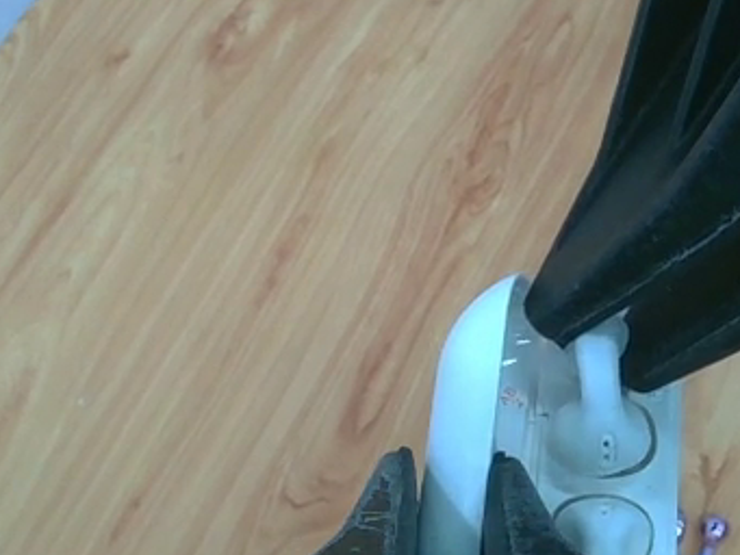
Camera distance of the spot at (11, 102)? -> 606 mm.
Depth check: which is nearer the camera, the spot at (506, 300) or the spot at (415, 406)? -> The spot at (506, 300).
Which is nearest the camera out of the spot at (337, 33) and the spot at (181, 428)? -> The spot at (181, 428).
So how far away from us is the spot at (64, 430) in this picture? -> 482 mm.
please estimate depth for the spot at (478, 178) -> 488 mm.
